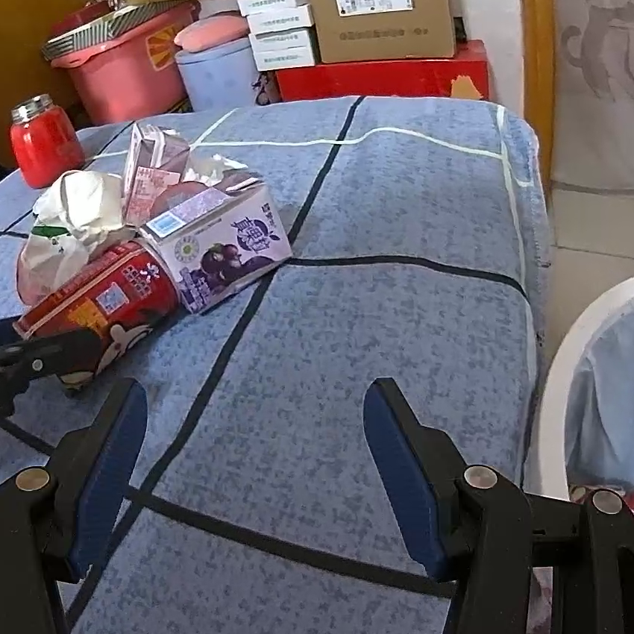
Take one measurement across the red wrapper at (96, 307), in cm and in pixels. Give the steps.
True size ≈ 4.9 cm
Edge pixels: (72, 278), (129, 348)
Apparent size = sqrt((129 - 72)^2 + (348 - 278)^2) = 90 px
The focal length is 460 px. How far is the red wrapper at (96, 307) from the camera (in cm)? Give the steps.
Distance = focal length * true size / apparent size = 460 * 4.9 / 90 = 25.0 cm
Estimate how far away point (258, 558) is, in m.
0.14
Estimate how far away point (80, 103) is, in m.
0.95
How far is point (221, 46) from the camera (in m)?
0.81
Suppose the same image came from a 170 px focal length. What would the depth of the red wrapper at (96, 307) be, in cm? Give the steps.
Distance = focal length * true size / apparent size = 170 * 4.9 / 90 = 9.3 cm
